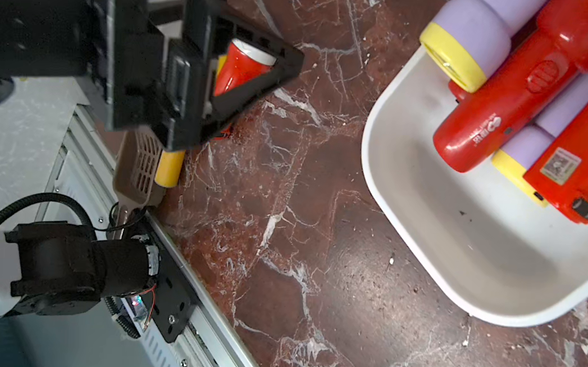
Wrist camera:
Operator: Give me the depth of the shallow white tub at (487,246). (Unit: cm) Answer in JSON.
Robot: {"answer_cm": 25.9}
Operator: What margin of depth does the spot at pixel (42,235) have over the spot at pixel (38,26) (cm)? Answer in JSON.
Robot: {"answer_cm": 26.1}
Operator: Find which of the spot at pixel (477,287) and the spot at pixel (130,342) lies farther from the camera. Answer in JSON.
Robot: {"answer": "spot at pixel (130,342)"}
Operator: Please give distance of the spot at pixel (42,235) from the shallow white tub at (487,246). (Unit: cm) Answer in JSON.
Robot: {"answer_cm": 42.5}
